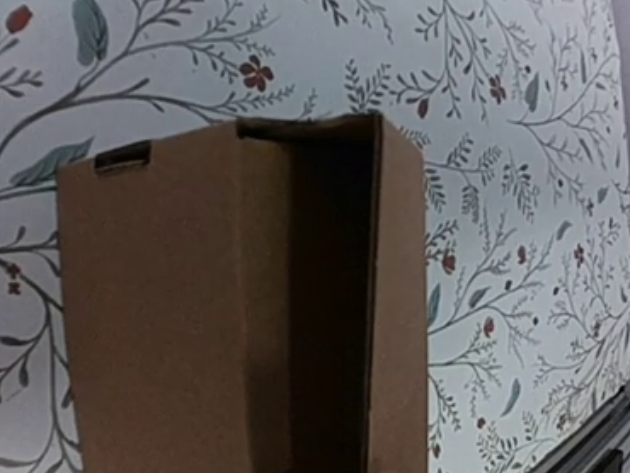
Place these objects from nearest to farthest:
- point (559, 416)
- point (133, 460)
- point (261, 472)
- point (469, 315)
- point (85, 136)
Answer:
point (261, 472) → point (133, 460) → point (85, 136) → point (469, 315) → point (559, 416)

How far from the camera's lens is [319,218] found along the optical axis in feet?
0.38

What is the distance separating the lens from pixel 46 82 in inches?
6.22

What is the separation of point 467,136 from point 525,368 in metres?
0.16

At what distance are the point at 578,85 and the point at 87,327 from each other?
0.41 m

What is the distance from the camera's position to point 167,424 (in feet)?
0.41

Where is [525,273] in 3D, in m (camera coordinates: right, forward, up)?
(0.133, 0.352, -0.024)

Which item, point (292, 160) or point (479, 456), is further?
point (479, 456)

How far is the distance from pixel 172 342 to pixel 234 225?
0.110 feet

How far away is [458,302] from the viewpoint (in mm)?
301

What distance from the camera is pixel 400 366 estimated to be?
111 mm

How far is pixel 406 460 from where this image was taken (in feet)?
0.37

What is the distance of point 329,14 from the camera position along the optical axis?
23.6cm

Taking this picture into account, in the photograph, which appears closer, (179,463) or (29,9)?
(179,463)

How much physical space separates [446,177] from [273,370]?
0.684 ft

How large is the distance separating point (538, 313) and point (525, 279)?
33mm

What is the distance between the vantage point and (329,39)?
0.775 ft

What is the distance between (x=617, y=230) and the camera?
0.48 m

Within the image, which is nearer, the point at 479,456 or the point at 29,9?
the point at 29,9

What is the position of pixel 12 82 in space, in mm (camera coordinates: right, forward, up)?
(-89, 151, 43)

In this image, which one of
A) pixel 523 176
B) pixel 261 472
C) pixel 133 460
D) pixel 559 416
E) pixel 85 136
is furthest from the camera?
pixel 559 416

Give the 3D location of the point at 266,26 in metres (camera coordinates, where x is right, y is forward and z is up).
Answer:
(-0.020, 0.214, 0.081)

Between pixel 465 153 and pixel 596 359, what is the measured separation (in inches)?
10.28
